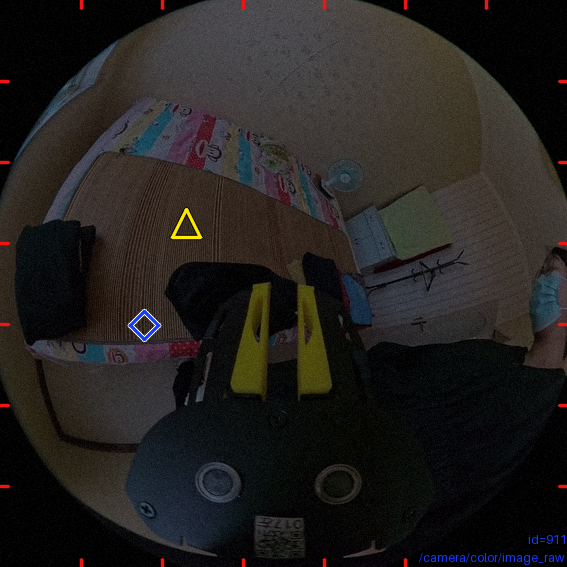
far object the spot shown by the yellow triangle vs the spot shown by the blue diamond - the spot shown by the yellow triangle
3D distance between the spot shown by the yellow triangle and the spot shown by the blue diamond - 424 mm
